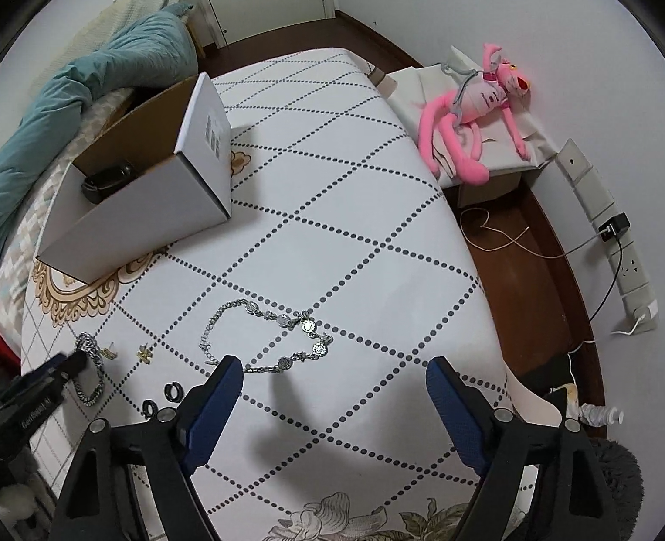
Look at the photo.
Q1. How far off is the point at (340, 74) from whoever took this picture in m? Digits only.
A1. 0.244

Q2. nearer the camera? the point at (133, 220) or the point at (370, 145)
A2. point at (133, 220)

Q3. Identify whichever of the point at (473, 200) and the point at (212, 118) lies farther from the camera.
A3. point at (473, 200)

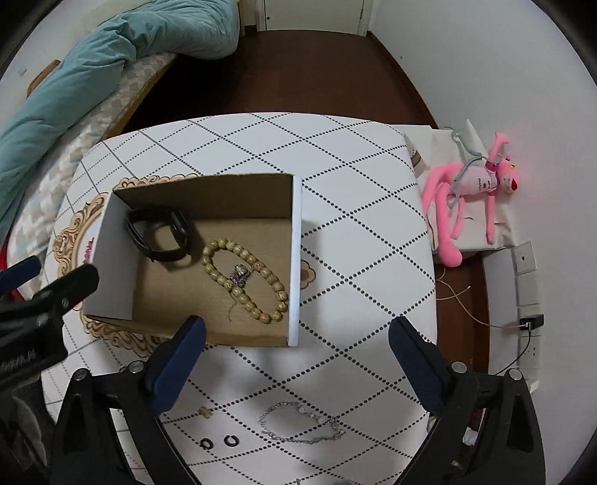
Q4. How far off is the point at (480, 362) from whoever took this picture in m? Digits only.
A4. 0.534

Q5. Identify whichever of the point at (215, 189) and the point at (213, 96) lies farther from the camera.
A5. point at (213, 96)

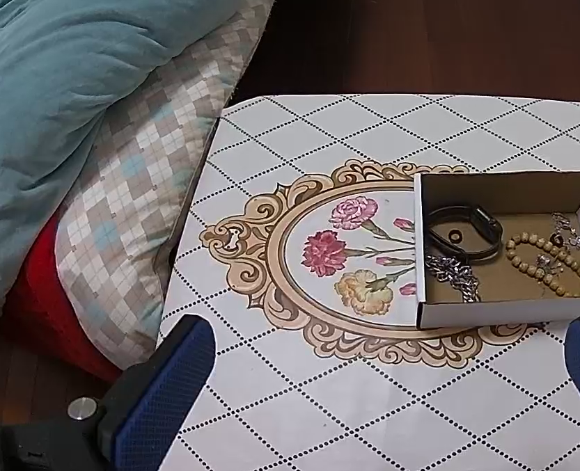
Q6. How far off is the point at (426, 446) from whoever took this picture in m? Digits only.
A6. 0.314

Q7. Identify whichever of the point at (353, 411) and the point at (246, 258) lies farther from the camera.
A7. point at (246, 258)

